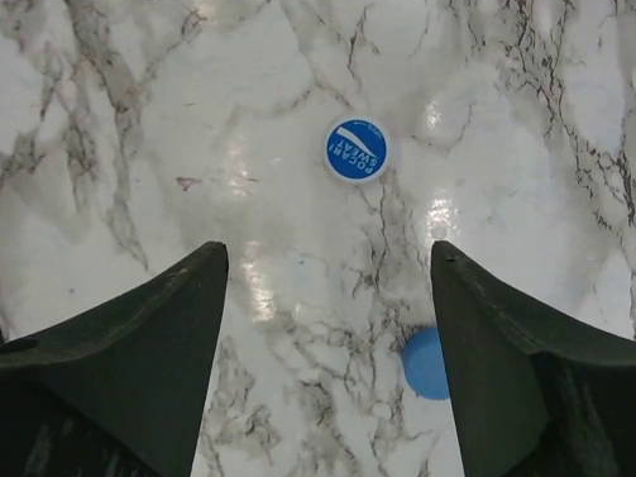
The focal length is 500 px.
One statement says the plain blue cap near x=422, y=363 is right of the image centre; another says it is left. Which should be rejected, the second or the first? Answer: The second
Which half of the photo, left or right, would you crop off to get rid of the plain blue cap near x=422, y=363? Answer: Right
